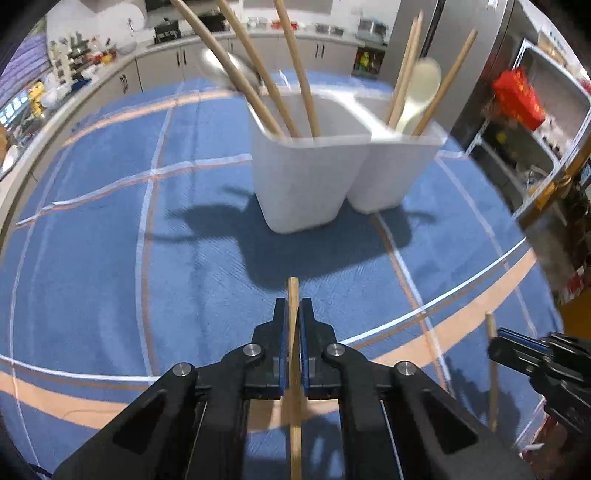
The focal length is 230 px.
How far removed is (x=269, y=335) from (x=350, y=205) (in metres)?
0.158

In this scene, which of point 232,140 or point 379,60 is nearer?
point 232,140

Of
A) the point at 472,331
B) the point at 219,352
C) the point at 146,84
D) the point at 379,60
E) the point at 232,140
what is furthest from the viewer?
the point at 379,60

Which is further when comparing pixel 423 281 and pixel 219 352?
pixel 423 281

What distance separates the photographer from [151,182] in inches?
7.81

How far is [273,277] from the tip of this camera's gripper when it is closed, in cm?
4.0

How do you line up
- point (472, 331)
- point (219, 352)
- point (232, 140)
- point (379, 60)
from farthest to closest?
point (379, 60) → point (232, 140) → point (472, 331) → point (219, 352)

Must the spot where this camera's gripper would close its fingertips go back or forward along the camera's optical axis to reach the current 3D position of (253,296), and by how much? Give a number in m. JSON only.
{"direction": "forward", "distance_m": 0.026}

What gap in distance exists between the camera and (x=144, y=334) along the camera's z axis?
128 mm

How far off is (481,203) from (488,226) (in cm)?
4.5

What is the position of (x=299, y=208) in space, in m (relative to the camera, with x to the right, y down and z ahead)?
(0.003, -0.027, 0.157)

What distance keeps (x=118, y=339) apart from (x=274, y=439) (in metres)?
0.131

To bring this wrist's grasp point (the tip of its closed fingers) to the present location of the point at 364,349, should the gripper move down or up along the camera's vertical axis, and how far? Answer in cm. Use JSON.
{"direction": "down", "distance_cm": 3.9}

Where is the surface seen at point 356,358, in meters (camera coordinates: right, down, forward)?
(0.022, 0.040, 0.073)

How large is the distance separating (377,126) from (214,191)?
15.2 centimetres

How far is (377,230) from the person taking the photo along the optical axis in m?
0.200

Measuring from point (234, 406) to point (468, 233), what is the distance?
291mm

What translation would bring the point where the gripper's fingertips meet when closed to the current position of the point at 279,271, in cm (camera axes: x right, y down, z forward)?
(-1.1, -1.6, 3.8)

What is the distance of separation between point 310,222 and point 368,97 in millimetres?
125

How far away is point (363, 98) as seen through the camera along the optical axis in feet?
0.525

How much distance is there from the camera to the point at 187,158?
22.2 centimetres

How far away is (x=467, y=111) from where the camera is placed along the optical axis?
2.901 feet

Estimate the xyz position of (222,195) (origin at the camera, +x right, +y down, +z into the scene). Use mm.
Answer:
(-66, -47, 199)

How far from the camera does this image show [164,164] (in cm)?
21.4

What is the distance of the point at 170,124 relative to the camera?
0.851 feet

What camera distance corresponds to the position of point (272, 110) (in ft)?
0.462
